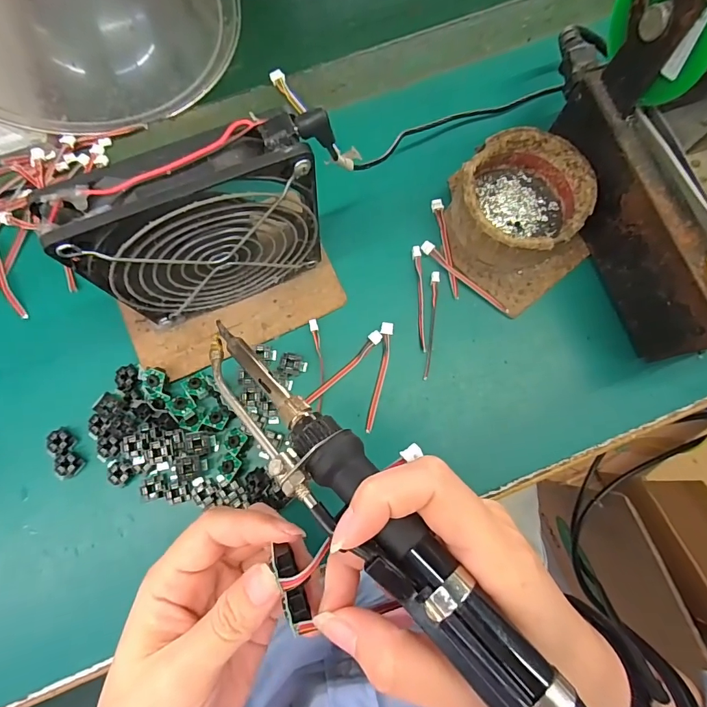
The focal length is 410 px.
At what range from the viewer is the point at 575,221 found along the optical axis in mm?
265

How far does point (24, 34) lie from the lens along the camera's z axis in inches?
10.54

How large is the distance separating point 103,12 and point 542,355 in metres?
0.381

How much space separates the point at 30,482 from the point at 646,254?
41.5 centimetres

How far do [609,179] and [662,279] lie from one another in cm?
7.0

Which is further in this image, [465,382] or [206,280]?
[465,382]

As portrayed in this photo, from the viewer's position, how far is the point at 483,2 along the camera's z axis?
35.5 centimetres

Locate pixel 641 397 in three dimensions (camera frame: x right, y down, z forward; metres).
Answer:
(0.201, 0.031, 0.288)

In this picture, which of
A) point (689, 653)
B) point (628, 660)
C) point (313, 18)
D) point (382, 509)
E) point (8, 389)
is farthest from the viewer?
point (689, 653)

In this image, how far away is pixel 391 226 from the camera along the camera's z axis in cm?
30.7

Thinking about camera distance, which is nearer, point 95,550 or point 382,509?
point 382,509

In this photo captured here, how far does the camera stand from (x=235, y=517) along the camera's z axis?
0.164 meters

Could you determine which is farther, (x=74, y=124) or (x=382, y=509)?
(x=74, y=124)

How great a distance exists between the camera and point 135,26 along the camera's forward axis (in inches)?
11.26

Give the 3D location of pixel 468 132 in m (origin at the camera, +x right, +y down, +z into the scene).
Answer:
(0.088, -0.168, 0.316)

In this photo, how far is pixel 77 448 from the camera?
27.0 cm

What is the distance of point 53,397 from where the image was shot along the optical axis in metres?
0.284

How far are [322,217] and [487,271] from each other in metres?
0.127

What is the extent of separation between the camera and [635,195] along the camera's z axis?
246 mm

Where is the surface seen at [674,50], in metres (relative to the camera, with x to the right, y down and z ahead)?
(0.162, -0.152, 0.209)

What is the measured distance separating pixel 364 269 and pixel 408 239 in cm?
3.9

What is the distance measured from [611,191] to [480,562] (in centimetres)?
24.6

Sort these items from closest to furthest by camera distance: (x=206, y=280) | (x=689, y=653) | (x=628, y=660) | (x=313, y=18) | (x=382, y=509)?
(x=382, y=509)
(x=628, y=660)
(x=206, y=280)
(x=313, y=18)
(x=689, y=653)
